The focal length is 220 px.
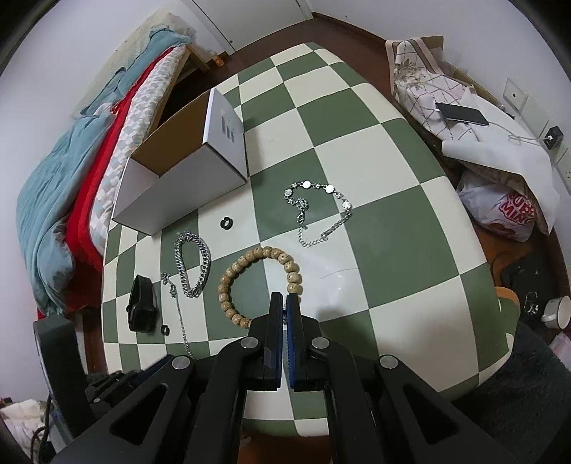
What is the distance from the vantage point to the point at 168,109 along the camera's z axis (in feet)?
5.224

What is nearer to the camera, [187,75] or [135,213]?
[135,213]

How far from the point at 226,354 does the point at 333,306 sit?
0.335 ft

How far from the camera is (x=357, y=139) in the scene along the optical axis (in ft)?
0.617

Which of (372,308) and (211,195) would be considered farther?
(211,195)

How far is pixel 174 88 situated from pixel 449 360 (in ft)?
9.244

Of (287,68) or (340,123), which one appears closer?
(340,123)

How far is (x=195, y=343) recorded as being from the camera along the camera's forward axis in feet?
0.641

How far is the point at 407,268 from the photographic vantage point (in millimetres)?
140

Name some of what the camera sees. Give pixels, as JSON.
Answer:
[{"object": "phone", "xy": [462, 114]}, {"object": "plastic bag", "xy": [499, 210]}]

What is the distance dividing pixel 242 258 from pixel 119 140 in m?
0.755

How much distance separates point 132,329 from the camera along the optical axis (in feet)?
0.672

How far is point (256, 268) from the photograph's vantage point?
0.191 meters

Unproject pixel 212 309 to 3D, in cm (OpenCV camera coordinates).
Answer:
(-7.0, 6.4, 19.9)

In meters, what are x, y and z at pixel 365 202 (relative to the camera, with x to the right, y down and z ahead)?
(0.066, -0.032, 0.168)

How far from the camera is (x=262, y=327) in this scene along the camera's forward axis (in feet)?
0.309

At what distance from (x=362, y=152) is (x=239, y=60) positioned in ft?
6.420

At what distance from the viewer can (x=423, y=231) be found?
0.142 m
